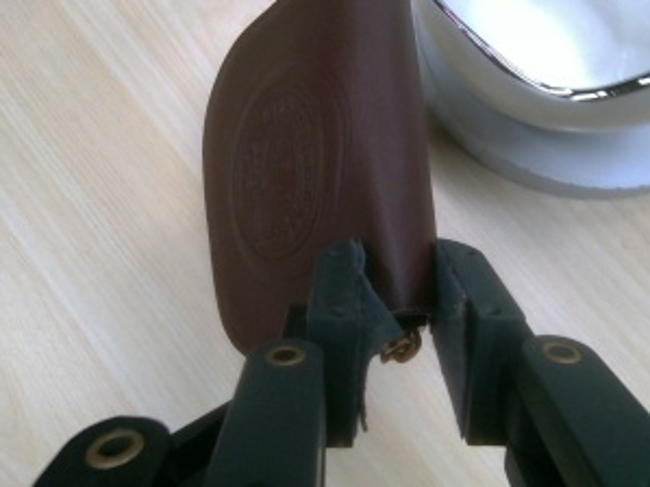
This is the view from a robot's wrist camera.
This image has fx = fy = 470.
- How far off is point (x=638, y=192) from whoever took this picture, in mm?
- Roughly 200 millimetres from the viewpoint.
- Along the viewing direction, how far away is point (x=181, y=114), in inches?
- About 9.0 inches from the camera.
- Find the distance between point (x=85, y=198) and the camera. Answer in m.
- I'd estimate 0.223 metres.
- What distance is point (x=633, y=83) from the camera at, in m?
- It's about 0.133 metres away.
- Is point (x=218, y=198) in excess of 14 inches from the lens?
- no
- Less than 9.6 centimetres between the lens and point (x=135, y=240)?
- no
